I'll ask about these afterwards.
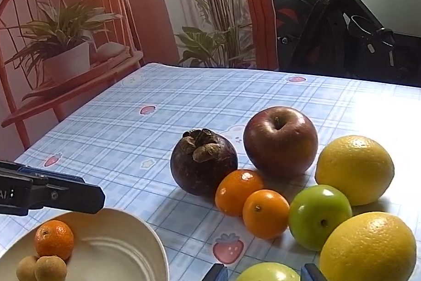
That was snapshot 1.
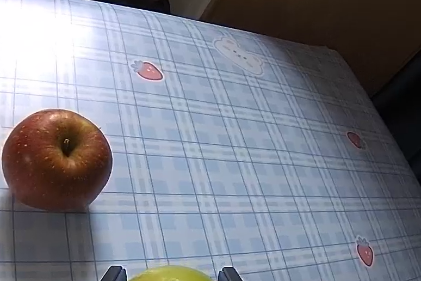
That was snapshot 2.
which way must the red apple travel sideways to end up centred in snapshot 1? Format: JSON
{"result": "left"}
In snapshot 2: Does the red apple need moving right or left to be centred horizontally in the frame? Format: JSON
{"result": "right"}
